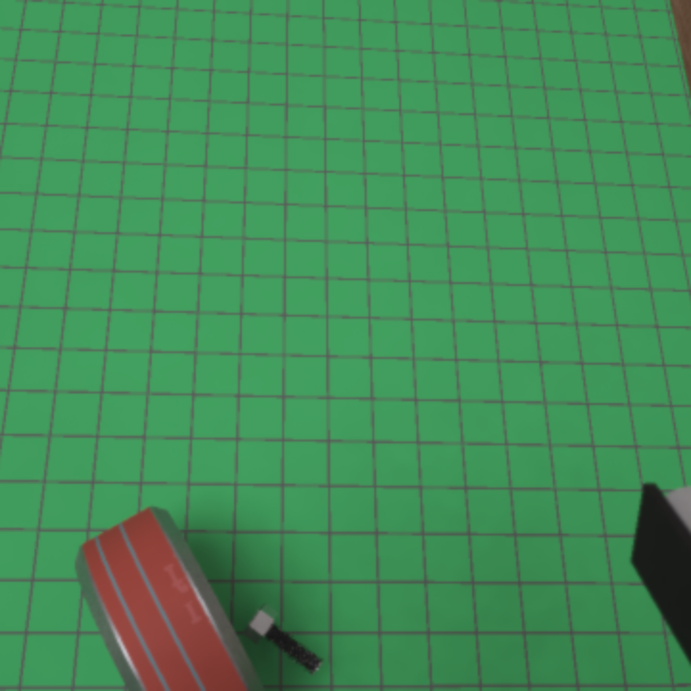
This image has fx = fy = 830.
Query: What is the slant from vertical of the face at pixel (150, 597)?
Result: Roughly 77 deg.
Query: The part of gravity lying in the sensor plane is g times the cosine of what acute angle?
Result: Roughly 67 deg.
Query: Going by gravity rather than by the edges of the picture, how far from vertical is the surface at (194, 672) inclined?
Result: Roughly 68 deg.
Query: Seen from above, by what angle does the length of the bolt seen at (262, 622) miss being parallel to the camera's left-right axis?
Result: Roughly 35 deg.
